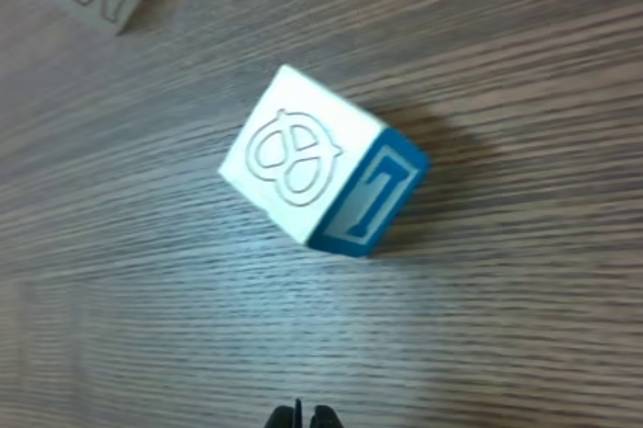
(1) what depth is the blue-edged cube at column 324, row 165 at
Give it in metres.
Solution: Roughly 0.099 m.
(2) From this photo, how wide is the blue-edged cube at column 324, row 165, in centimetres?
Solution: 2.8 cm, roughly.
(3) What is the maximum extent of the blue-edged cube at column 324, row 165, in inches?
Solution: Probably 1.6 in.
